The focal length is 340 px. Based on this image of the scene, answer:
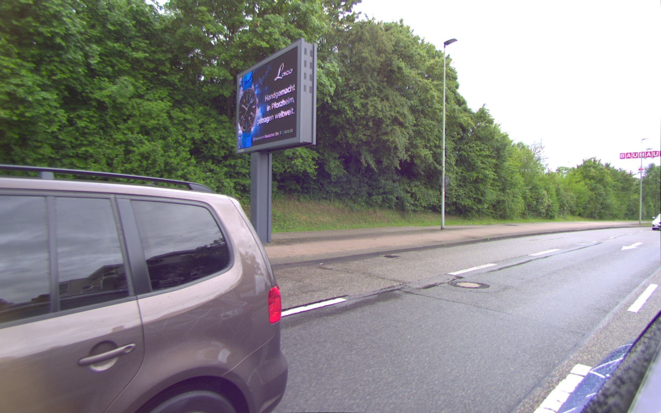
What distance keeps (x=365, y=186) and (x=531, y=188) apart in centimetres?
2269

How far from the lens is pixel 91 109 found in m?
11.9

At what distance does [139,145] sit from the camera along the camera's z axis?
12.7 m

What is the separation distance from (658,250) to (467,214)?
17.0 m

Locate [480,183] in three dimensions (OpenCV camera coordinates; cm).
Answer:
(1273, -150, 2821)

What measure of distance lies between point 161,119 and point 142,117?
65cm

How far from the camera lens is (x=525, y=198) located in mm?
35625

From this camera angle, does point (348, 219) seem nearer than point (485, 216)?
Yes

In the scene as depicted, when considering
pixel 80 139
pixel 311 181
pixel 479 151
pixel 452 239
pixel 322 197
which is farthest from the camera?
pixel 479 151

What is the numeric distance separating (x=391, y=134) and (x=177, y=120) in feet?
35.9

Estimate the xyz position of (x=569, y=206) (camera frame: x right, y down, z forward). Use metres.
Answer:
(31.87, 0.48, 44.67)

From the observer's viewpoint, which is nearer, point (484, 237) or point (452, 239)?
point (452, 239)

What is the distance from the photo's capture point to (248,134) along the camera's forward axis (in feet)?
38.2

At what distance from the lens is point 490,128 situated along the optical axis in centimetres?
3108

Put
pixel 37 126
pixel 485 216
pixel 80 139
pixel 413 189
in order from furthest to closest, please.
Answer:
pixel 485 216 > pixel 413 189 > pixel 80 139 > pixel 37 126

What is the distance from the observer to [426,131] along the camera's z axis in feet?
71.9

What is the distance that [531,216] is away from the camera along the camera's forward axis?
122 ft

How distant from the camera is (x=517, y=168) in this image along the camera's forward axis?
34522 millimetres

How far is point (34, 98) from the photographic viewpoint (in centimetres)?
932

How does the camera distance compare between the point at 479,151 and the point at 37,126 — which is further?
the point at 479,151

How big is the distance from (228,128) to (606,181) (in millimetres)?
64443

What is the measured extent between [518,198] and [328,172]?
78.1 ft

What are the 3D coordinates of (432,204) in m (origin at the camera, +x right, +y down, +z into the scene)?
(8.37, 0.17, 26.93)
